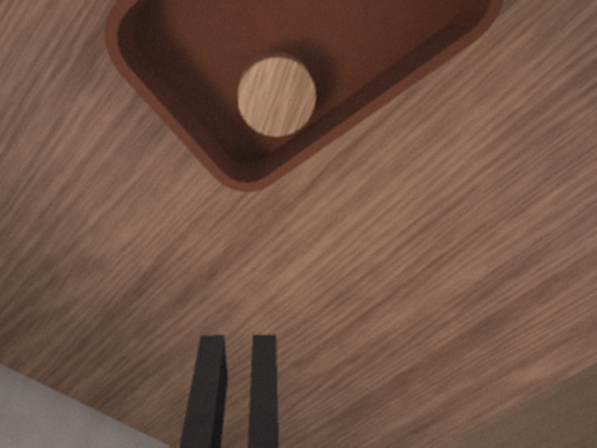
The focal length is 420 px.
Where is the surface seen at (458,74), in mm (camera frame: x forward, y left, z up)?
(343, -126, 118)

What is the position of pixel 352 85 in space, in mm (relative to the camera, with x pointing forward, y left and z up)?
(336, -42, 109)

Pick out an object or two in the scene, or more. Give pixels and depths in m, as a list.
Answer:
- tray [325, 35]: 0.316 m
- cylinder [276, 95]: 0.309 m

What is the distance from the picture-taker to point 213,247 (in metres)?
0.404

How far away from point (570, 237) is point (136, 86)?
16.54 inches

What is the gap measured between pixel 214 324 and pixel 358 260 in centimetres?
17.0

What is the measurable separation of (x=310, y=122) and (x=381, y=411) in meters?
0.394

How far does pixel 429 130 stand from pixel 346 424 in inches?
15.67

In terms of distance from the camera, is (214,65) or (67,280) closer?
(214,65)

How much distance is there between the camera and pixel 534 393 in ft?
1.819

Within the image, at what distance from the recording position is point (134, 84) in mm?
281

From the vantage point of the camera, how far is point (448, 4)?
12.34 inches

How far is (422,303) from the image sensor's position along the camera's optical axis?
18.19 inches

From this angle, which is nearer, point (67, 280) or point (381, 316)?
point (67, 280)

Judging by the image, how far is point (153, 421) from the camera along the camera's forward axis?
52.8 centimetres

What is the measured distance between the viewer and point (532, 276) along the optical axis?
1.495 ft

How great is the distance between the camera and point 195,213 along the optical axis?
1.260 feet
